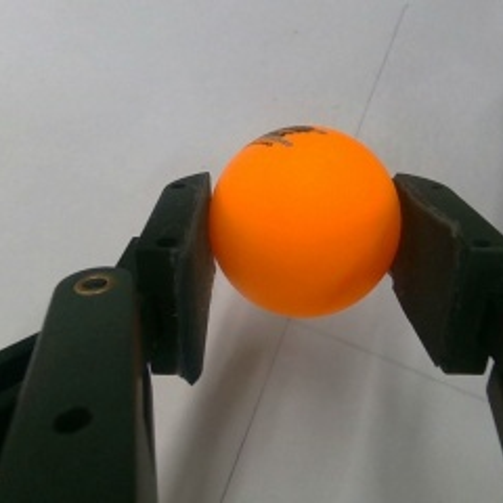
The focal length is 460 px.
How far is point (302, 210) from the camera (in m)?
0.075
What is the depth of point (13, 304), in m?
0.134
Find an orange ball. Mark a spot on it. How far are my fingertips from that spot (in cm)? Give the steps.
Where the fingertips would meet: at (292, 232), depth ~ 10.8 cm
Orange ball: at (304, 202), depth ~ 7.5 cm
Forward = object depth - fingertip depth = 7.5 - 10.8 = -3.3 cm
Right of the fingertips ~ 0.1 cm
Down from the fingertips ~ -0.4 cm
Straight-line distance = sqrt(forward**2 + right**2 + down**2) = sqrt((-3.3)**2 + 0.1**2 + (-0.4)**2) = 3.3 cm
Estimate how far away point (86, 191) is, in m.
0.156
